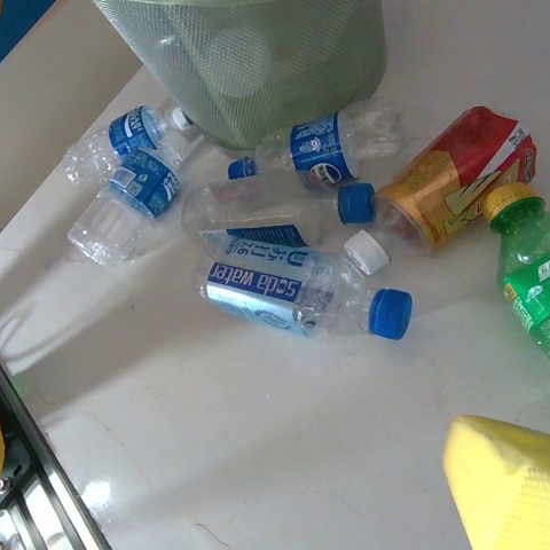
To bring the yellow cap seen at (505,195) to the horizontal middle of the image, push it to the left.
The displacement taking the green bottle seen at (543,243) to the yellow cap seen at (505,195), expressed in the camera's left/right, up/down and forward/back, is 1 mm left, 33 mm up and 32 mm forward.
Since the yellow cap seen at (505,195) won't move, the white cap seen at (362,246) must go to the right in the image to meet it.
